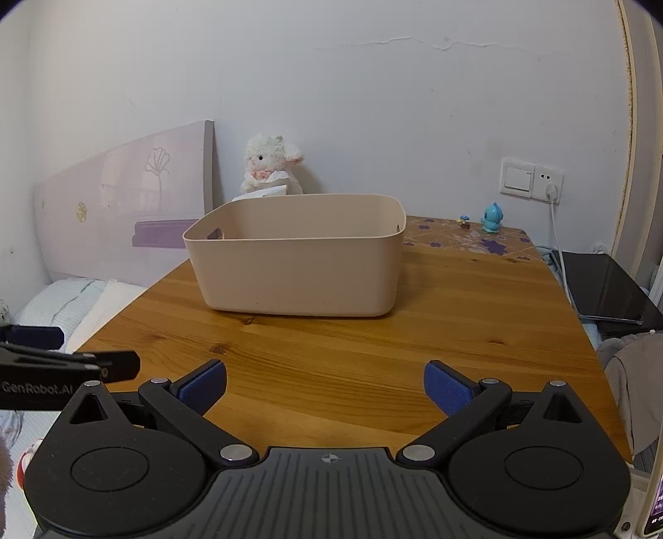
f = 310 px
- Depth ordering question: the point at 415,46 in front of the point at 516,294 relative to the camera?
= no
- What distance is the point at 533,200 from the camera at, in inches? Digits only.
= 25.0
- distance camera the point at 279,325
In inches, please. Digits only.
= 15.8
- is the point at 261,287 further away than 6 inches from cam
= yes
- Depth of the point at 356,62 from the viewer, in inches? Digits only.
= 23.3
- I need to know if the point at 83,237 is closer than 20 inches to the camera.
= no
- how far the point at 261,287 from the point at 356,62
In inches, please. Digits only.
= 23.7
